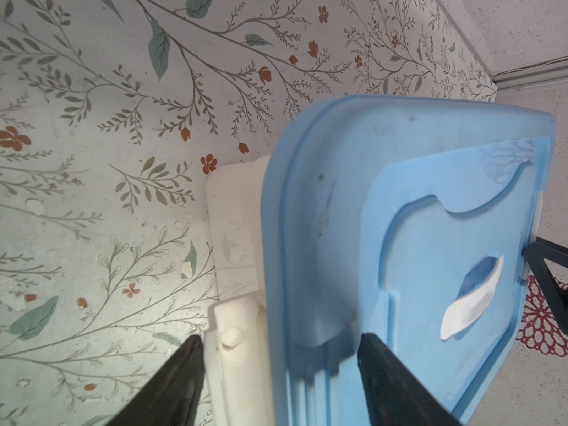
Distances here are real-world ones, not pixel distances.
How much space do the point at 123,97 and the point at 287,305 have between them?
20.0 cm

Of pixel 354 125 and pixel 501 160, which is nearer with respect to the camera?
pixel 354 125

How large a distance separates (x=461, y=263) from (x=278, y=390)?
13.1 cm

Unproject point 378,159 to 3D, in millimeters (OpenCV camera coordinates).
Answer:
(30, -16, 77)

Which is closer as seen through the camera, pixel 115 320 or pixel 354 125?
pixel 354 125

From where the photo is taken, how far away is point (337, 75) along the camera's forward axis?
0.301 meters

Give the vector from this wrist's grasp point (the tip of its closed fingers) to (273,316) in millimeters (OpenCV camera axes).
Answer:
(-3, -20, -19)

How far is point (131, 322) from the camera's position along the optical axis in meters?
0.212

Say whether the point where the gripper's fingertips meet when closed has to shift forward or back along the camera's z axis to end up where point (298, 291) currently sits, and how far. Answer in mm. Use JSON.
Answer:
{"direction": "back", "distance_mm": 24}

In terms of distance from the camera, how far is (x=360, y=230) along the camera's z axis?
0.259 ft

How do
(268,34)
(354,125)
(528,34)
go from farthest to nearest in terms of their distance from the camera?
1. (528,34)
2. (268,34)
3. (354,125)

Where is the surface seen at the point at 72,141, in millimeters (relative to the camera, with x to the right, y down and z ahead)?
(-152, -48, 171)

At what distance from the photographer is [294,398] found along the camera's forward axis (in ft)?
0.260

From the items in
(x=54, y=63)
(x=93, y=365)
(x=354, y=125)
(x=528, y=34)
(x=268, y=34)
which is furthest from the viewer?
(x=528, y=34)

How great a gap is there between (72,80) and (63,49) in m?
0.018

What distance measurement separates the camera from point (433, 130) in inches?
3.74

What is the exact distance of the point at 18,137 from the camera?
156mm

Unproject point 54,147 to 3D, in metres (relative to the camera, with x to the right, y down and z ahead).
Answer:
(-0.160, -0.043, 0.167)

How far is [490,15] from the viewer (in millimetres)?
468

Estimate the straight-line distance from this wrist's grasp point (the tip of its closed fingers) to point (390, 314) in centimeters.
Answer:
5.0

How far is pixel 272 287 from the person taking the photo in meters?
0.074

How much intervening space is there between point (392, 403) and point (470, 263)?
0.128 m

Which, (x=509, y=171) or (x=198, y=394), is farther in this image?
(x=509, y=171)

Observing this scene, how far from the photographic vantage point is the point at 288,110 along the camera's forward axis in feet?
0.883

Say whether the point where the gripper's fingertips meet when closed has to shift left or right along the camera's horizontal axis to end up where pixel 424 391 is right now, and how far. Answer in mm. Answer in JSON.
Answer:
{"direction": "right", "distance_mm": 38}

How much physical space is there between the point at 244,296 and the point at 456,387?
203 millimetres

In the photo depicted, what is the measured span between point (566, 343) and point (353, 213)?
81.6 centimetres
